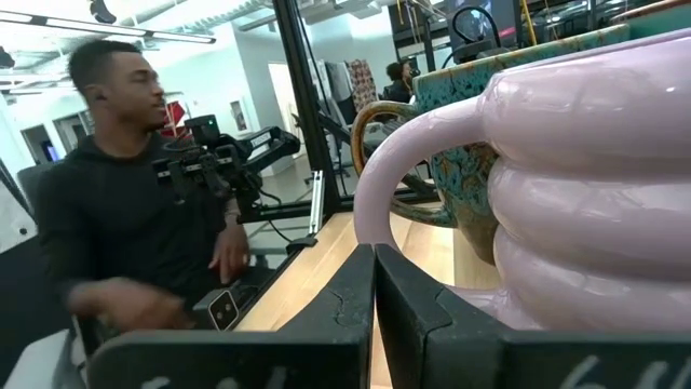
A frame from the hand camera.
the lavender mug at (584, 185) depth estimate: 0.086 metres.
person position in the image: (119, 238)
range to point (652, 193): 0.076 metres.
